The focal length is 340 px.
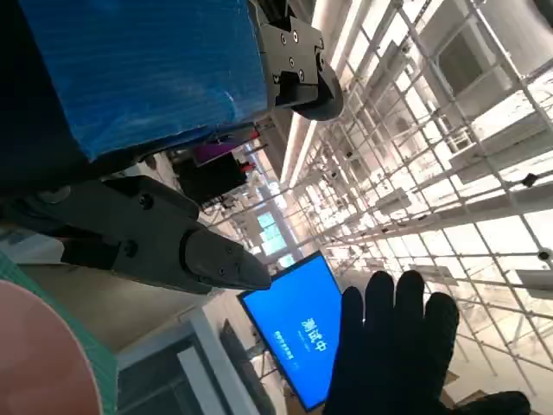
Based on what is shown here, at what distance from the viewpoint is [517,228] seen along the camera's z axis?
3013mm

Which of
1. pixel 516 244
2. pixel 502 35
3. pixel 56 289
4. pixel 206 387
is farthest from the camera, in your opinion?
pixel 516 244

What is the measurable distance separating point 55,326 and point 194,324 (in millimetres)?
776

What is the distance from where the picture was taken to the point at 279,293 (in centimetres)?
119.4

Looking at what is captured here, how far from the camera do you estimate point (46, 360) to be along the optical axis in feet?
0.995

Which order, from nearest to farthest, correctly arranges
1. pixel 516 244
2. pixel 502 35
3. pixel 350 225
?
pixel 502 35 → pixel 516 244 → pixel 350 225

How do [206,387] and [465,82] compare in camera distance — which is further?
[465,82]

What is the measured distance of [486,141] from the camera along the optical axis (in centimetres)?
291.3

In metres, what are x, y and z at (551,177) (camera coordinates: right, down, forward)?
(2.042, -0.237, 2.478)

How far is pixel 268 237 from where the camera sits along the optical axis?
4.883 meters

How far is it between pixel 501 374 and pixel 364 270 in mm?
2429

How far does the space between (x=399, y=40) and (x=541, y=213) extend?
6.780ft

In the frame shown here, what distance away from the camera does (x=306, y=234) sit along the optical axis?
5.488 metres

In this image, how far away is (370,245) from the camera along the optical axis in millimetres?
6079

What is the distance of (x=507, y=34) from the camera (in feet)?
7.437

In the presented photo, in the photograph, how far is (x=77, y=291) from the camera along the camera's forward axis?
1.638m

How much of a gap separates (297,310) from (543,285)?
9.224 ft

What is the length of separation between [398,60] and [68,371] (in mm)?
3915

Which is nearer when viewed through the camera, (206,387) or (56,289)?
(206,387)

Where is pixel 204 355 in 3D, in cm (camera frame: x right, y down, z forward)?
(-22.0, 45.2, 104.5)

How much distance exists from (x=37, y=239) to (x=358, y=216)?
523.7 cm

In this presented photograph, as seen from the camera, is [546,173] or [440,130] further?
[440,130]

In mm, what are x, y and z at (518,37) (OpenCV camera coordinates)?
(1598, -1133, 2211)
